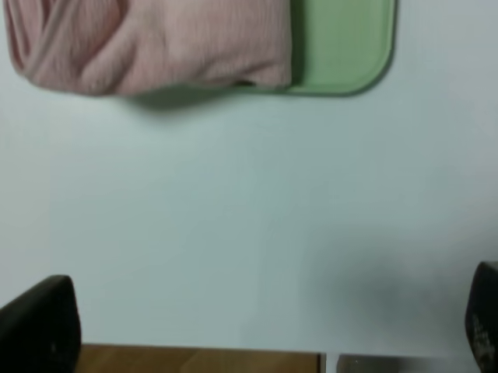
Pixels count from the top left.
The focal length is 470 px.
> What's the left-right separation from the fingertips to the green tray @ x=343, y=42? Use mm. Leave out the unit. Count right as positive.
+63
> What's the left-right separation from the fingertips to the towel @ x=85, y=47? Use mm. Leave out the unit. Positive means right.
-102
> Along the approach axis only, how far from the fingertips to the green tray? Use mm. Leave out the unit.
254
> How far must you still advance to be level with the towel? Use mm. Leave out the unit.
192
